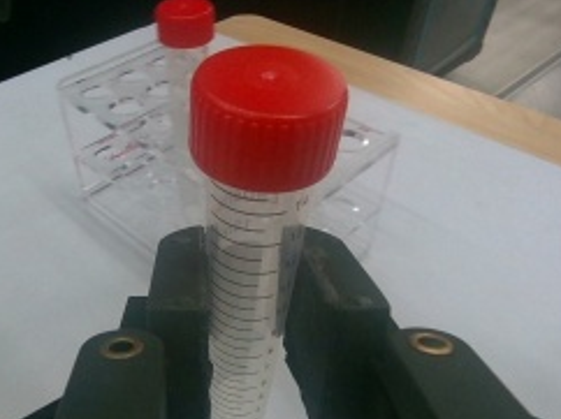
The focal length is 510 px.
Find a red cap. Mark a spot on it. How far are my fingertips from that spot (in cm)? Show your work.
Where the fingertips would meet: pixel (250, 304), depth ≈ 11.2 cm
Red cap: pixel (267, 91), depth ≈ 6.3 cm
Forward = object depth - fingertip depth = 6.3 - 11.2 = -4.9 cm
Right of the fingertips ≈ -0.2 cm
Down from the fingertips ≈ -2.9 cm
Distance = √(forward² + right² + down²) = √((-4.9)² + (-0.2)² + (-2.9)²) = 5.7 cm
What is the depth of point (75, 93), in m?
0.259
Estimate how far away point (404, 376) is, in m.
0.067
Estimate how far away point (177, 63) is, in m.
0.186
